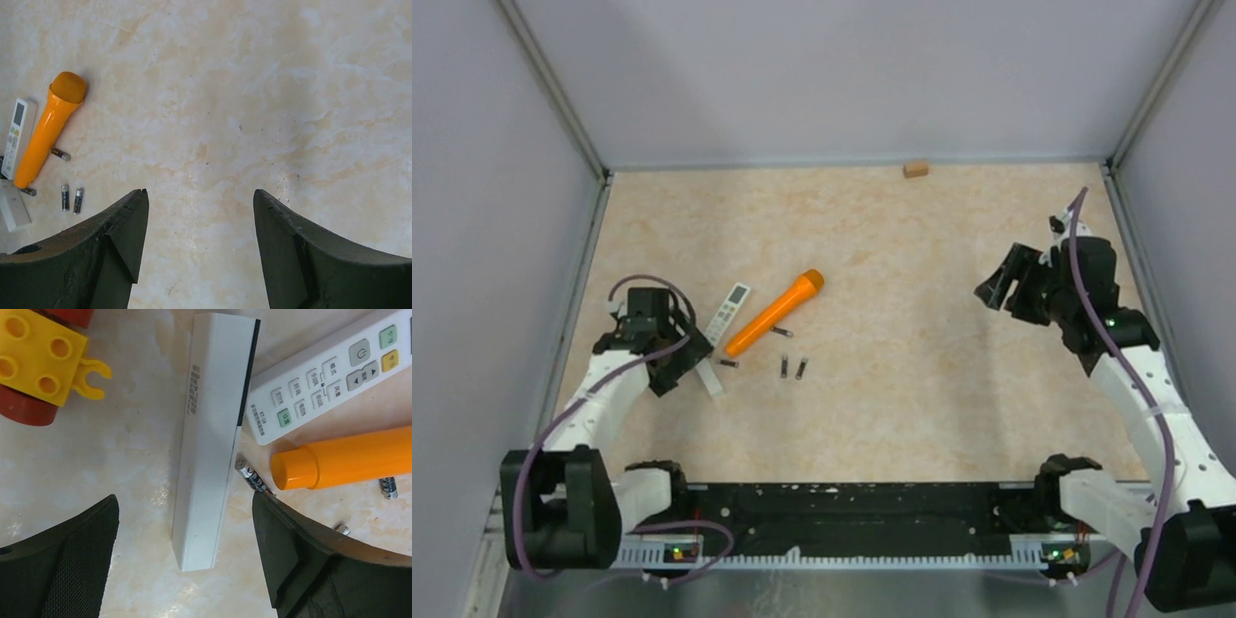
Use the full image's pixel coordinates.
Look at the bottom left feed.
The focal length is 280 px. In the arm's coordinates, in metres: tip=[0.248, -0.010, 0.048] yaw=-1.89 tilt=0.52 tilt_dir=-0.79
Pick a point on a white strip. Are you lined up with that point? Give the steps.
White strip: pixel (211, 438)
Going straight down, the gripper lands at: (181, 484)
Gap right in the image ≈ 0.014 m
Gap up in the image ≈ 0.031 m
Image right, in the arm's axes = (cos(yaw), sin(yaw)) = (cos(-1.89), sin(-1.89)) = (-0.314, -0.949)
Image up, in the arm's axes = (-sin(yaw), cos(yaw)) = (0.949, -0.314)
Move = gap right * image right + gap up * image up = 0.014 * (-0.314, -0.949) + 0.031 * (0.949, -0.314) = (0.025, -0.023) m
New position = tip + move = (0.248, -0.010) + (0.025, -0.023) = (0.273, -0.033) m
Length of the move = sqrt(0.025^2 + (-0.023)^2) = 0.034 m
Lined up (within 0.02 m)? 0.034 >= 0.02, so no
